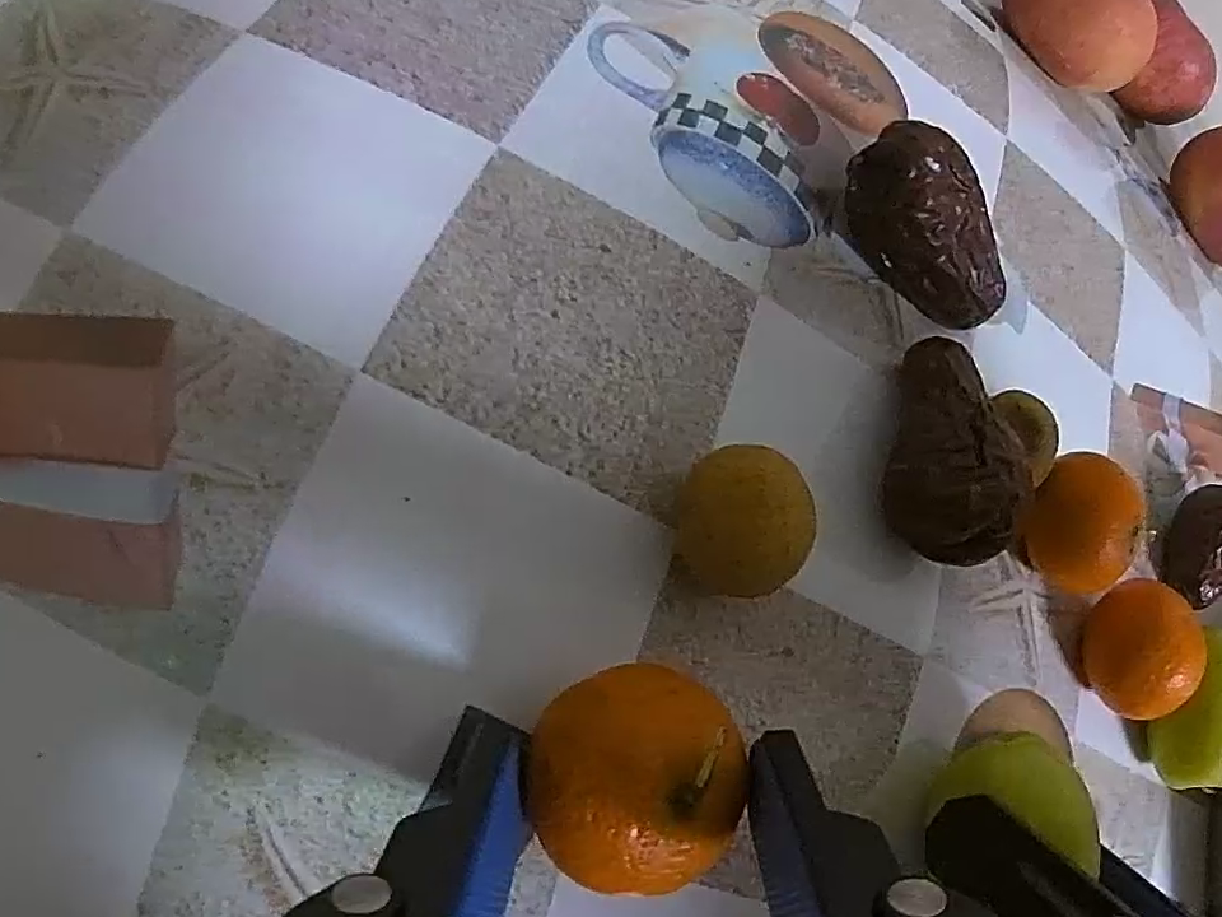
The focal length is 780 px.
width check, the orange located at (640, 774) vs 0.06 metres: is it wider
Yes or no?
No.
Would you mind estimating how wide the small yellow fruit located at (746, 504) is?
Approximately 0.025 metres.
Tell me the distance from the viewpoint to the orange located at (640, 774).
Approximately 0.103 metres.
